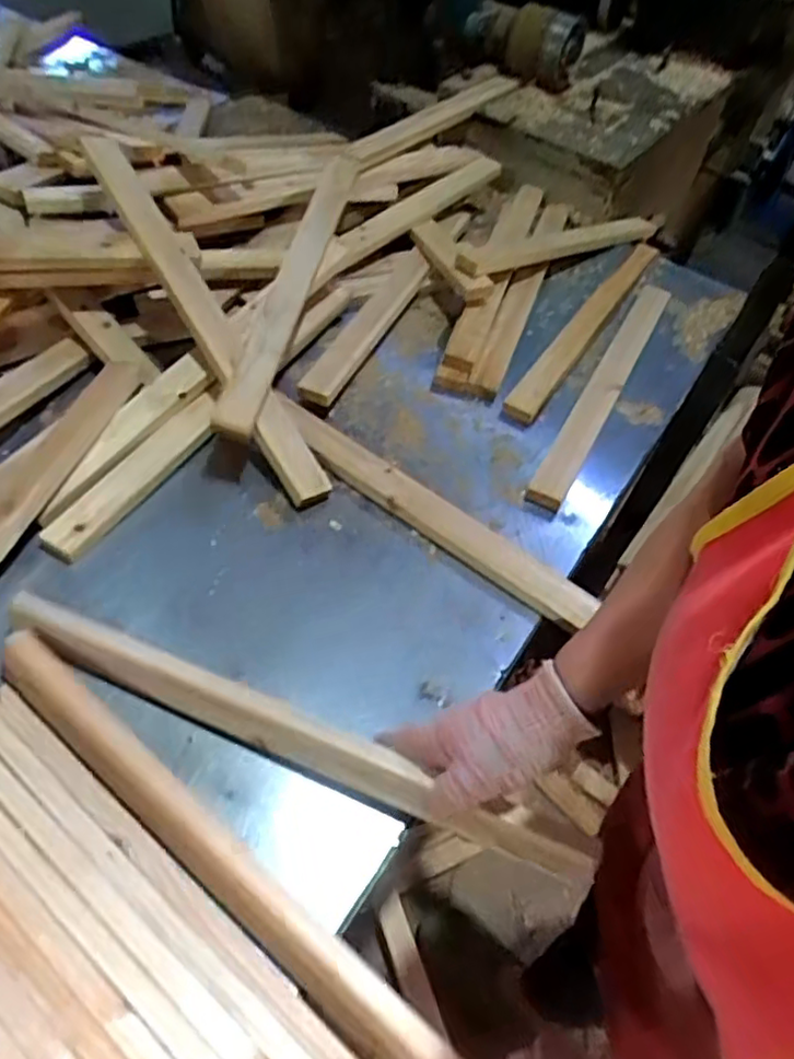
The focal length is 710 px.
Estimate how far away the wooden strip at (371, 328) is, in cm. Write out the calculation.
Endpoints: (425, 261), (307, 404)
Physical size ≈ 24.4 cm
Apparent size = √((425 - 307)² + (404 - 261)²) = 185 px
Depth = focal length · physical size / apparent size = 710 · 24.4 / 185 = 93.6 cm
